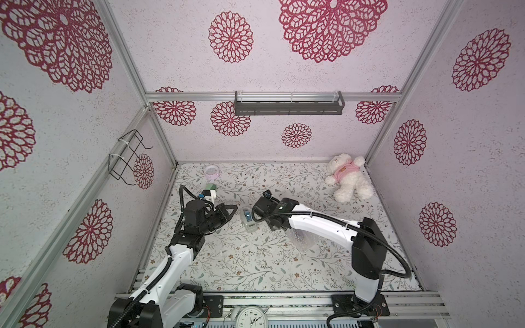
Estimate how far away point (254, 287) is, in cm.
80.2
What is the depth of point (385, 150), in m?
1.11
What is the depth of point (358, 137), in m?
1.15
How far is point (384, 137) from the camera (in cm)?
111.0
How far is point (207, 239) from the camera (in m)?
0.93
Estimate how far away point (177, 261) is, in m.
0.53
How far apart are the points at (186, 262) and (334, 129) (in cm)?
96.2
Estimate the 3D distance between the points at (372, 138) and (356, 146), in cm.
9.0
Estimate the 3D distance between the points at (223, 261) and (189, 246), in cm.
33.2
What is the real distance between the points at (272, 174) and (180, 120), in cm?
56.9
